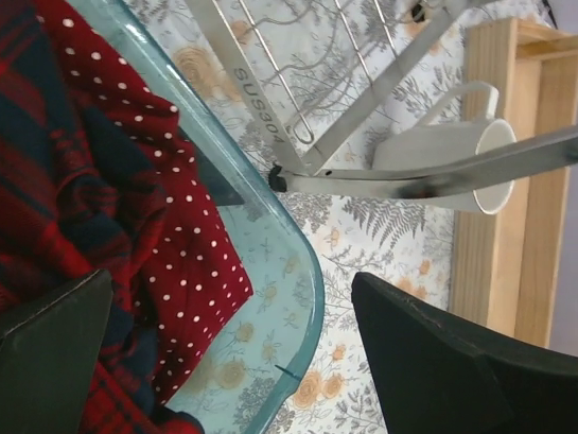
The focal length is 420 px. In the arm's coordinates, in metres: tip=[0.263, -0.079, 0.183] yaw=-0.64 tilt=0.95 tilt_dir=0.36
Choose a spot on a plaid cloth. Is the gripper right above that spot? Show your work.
Plaid cloth: at (17, 205)
Where the gripper would land: (136, 250)
Gap right in the image ≈ -0.060 m
Gap up in the image ≈ 0.027 m
Image right, in the arm's axes = (cos(yaw), sin(yaw)) = (cos(-0.64), sin(-0.64)) = (0.802, -0.597)
Image up, in the arm's axes = (-sin(yaw), cos(yaw)) = (0.597, 0.802)
Move = gap right * image right + gap up * image up = -0.060 * (0.802, -0.597) + 0.027 * (0.597, 0.802) = (-0.032, 0.057) m
Target = tip + move = (0.263, -0.079) + (-0.032, 0.057) = (0.231, -0.022) m
Distance to move = sqrt((-0.032)^2 + 0.057^2) = 0.065 m
Lined up (within 0.02 m)? 0.065 >= 0.02, so no
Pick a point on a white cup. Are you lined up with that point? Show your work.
White cup: at (439, 144)
Where the gripper would land: (136, 250)
Gap right in the image ≈ 0.281 m
Gap up in the image ≈ 0.067 m
Image right, in the arm's axes = (cos(yaw), sin(yaw)) = (cos(-0.64), sin(-0.64)) = (0.802, -0.597)
Image up, in the arm's axes = (-sin(yaw), cos(yaw)) = (0.597, 0.802)
Move = gap right * image right + gap up * image up = 0.281 * (0.802, -0.597) + 0.067 * (0.597, 0.802) = (0.265, -0.114) m
Target = tip + move = (0.263, -0.079) + (0.265, -0.114) = (0.528, -0.193) m
Distance to move = sqrt(0.265^2 + (-0.114)^2) = 0.288 m
Lined up (within 0.02 m)? 0.288 >= 0.02, so no
